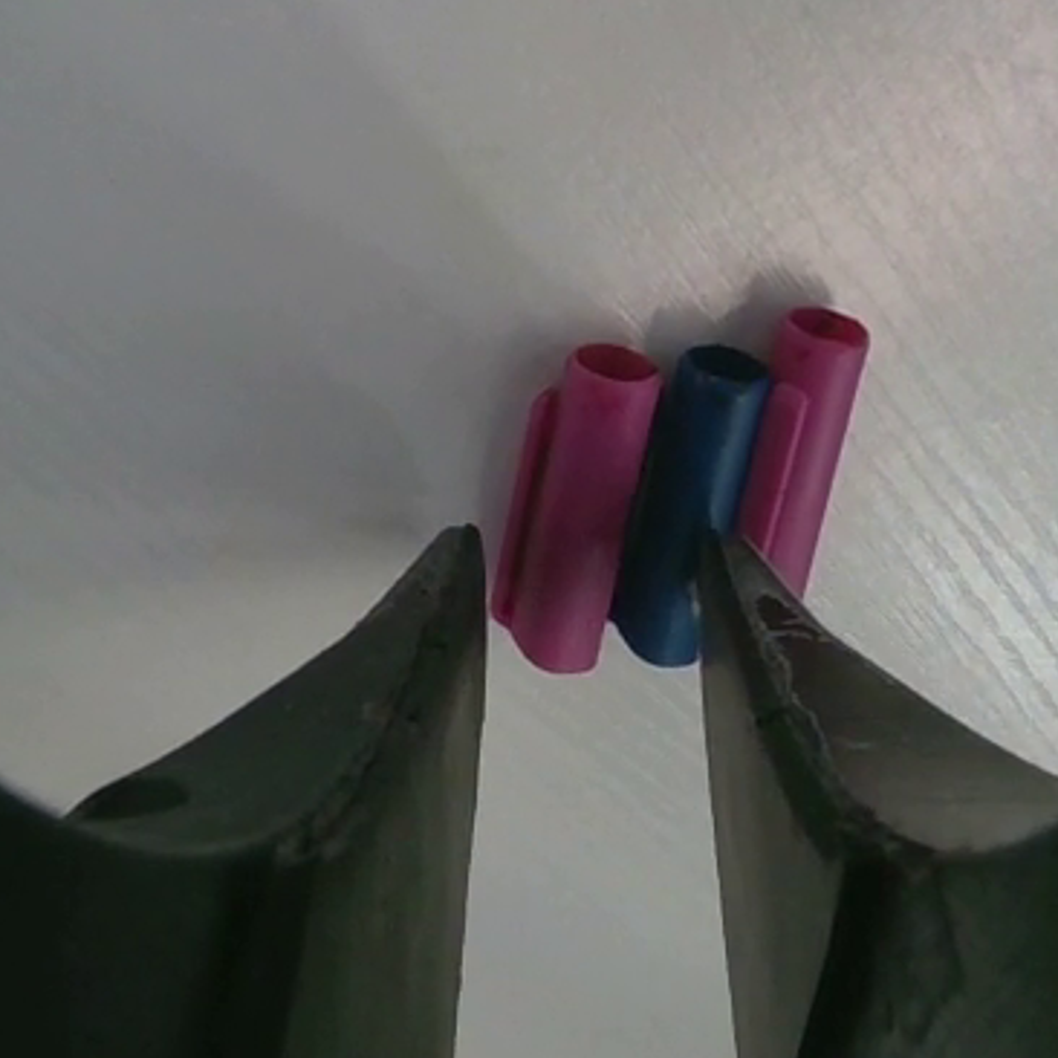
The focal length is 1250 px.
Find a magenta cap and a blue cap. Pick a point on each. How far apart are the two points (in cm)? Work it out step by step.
Magenta cap: pixel (588, 423), depth ≈ 14.2 cm
Blue cap: pixel (706, 417), depth ≈ 14.5 cm
Difference across the image ≈ 1.4 cm
Depth difference = 14.5 - 14.2 = 0.3 cm
Total distance = √(difference across the image² + depth difference²) = √(1.4² + 0.3²) = 1.4 cm
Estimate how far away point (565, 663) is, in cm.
15.7
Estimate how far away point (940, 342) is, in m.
0.16
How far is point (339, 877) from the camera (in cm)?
6.3
